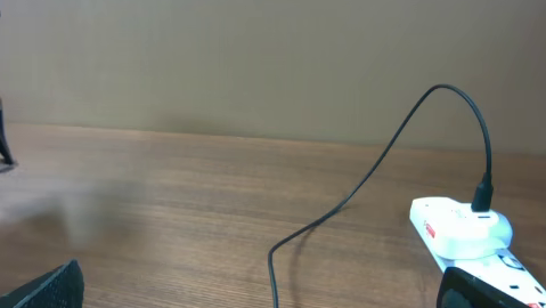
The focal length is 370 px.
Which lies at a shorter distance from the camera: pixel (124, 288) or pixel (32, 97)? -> Pixel (124, 288).
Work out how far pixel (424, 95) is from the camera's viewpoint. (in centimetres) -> About 56.1 cm.
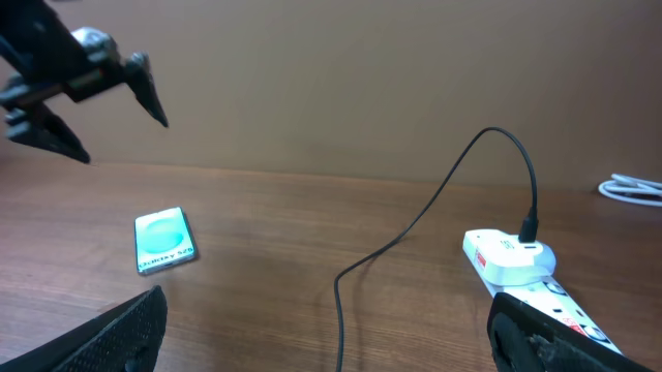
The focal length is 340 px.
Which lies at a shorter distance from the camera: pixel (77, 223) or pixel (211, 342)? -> Pixel (211, 342).
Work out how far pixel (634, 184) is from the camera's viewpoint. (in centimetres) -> About 51.6 cm.
